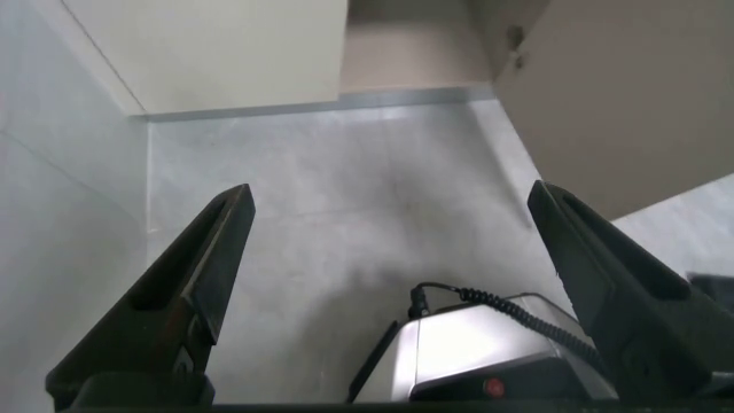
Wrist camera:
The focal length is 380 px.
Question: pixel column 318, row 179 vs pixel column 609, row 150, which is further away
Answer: pixel column 318, row 179

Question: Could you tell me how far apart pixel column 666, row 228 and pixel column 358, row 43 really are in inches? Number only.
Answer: 36.9

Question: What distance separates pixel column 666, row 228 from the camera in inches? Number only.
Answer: 38.6

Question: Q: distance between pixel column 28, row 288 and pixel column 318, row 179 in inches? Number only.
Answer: 22.5

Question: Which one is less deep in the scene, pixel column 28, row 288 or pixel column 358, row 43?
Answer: pixel column 28, row 288

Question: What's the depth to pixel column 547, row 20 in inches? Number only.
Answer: 27.7

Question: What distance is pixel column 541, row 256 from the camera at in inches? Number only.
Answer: 35.6

